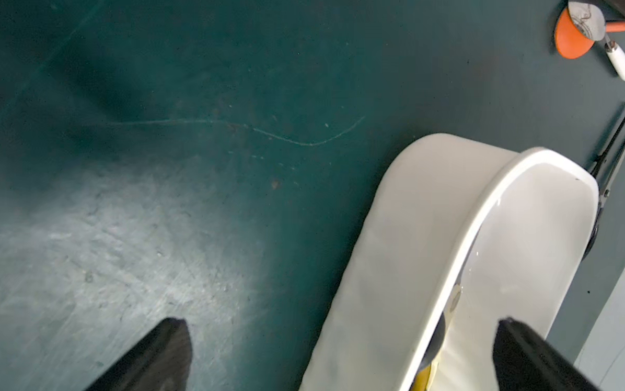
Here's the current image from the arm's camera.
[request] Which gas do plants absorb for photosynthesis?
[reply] Carbon dioxide
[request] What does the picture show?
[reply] A white open container sits on a scuffed dark green surface, with a few tools near the upper right edge.
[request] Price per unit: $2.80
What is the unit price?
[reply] The unit price is $2.80.
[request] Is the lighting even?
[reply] No, there is a bright patch of glare at the lower left while the upper left is darker.
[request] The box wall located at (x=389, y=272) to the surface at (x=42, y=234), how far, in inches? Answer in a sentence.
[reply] They're about 5.1in apart.
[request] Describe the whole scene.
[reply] A worn, dark green surface with scratches and specks fills most of the view. A white, round-cornered container with something yellow and dark inside stands at the lower right, and an orange item, a metal-bladed tool and a thin dark object lie near the right edge. Two dark, blurry gripper fingers show at the bottom.
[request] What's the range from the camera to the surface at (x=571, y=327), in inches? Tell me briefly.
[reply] Roughly 21.6in from the viewpoint.
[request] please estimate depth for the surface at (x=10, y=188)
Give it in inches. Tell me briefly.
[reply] Around 4.3in.
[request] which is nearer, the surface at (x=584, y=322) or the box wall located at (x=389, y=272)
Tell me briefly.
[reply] Closer: the box wall located at (x=389, y=272)
